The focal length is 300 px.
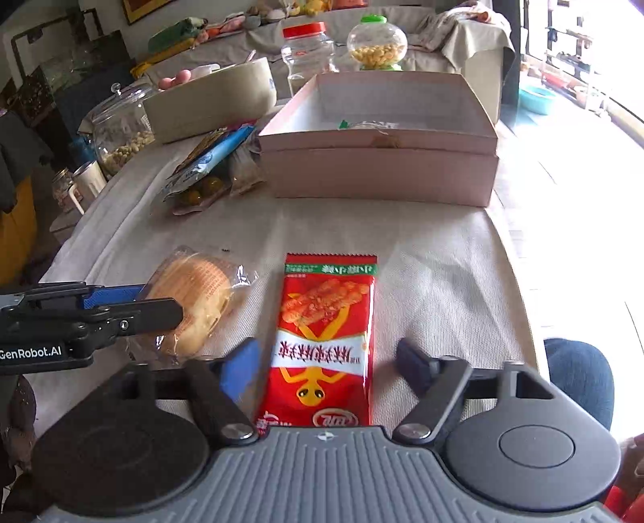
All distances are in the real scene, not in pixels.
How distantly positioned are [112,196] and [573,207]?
149.3 centimetres

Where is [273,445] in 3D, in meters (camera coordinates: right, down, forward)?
(-0.011, 0.035, 0.053)

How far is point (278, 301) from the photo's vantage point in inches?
7.85

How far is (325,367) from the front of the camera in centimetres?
15.4

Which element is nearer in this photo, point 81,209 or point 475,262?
point 475,262

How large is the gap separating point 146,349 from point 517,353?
0.739 feet

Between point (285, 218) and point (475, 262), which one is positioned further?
point (285, 218)

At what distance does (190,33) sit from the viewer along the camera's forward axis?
150.3 centimetres

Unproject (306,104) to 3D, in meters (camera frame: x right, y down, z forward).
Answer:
(-0.023, -0.202, 0.318)

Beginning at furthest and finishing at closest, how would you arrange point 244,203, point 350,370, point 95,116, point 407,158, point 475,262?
1. point 95,116
2. point 244,203
3. point 407,158
4. point 475,262
5. point 350,370

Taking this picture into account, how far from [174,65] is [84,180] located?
5.981 ft

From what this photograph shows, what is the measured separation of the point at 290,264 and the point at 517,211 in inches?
43.08

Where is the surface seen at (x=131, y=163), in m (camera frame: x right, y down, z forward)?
(-0.367, -0.207, 0.450)

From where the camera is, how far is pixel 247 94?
0.399m

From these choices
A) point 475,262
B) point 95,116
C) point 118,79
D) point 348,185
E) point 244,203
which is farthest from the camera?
point 118,79

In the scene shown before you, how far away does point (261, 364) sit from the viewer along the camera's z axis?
0.558 ft

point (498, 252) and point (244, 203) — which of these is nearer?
point (498, 252)

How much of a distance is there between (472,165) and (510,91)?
212.1 centimetres

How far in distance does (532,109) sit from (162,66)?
284.7 cm

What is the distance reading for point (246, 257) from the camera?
23.3 centimetres

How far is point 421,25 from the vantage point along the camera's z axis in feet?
4.421

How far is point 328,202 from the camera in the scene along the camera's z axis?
0.261m

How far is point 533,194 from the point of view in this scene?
3.303ft
